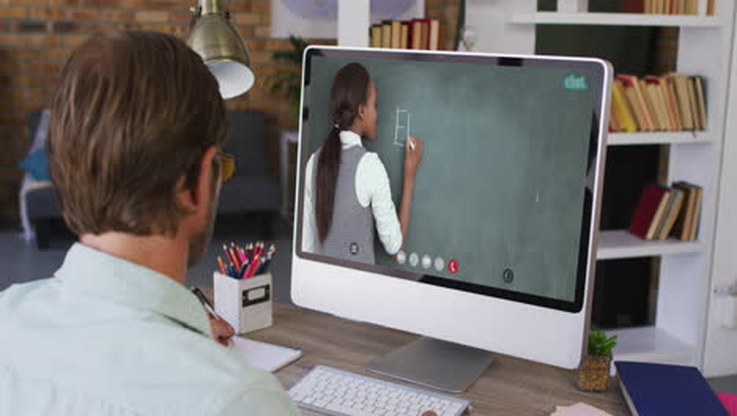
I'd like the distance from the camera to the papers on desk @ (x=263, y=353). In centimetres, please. 205.3 centimetres
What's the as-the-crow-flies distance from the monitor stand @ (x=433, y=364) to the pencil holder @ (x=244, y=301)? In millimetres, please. 353 millimetres
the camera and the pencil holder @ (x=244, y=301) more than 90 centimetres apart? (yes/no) yes
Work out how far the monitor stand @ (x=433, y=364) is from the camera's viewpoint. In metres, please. 2.003 metres
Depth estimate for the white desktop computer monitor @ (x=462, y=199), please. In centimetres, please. 193.4 centimetres
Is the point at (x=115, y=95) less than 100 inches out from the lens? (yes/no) yes
